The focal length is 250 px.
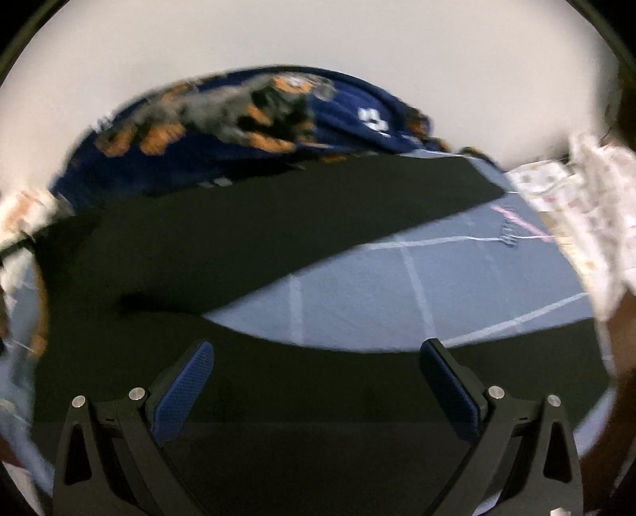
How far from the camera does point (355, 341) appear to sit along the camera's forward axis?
189 mm

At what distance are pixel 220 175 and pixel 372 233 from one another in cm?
22.8

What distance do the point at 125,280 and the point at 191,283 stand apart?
82 millimetres

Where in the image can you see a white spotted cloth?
(588, 206)

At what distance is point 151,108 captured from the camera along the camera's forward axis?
0.268 meters

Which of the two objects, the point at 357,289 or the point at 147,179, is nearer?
the point at 357,289

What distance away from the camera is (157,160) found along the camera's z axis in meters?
0.264

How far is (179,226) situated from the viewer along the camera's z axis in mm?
264

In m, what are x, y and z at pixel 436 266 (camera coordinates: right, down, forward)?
(0.124, -0.003, 0.234)

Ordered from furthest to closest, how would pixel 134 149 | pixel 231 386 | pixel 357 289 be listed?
pixel 134 149 > pixel 357 289 > pixel 231 386

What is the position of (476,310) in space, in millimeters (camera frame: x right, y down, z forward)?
(156, 42, 202)

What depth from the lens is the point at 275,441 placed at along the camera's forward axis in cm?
13.5

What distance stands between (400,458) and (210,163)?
0.383 meters

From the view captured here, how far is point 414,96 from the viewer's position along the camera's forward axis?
402mm

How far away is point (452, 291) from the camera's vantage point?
0.707ft

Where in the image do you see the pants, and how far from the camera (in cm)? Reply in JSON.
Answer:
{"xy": [247, 246], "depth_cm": 24.7}

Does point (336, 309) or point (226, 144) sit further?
point (226, 144)

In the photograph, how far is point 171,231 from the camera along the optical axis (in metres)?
0.258

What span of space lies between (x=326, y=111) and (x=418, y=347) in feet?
1.048
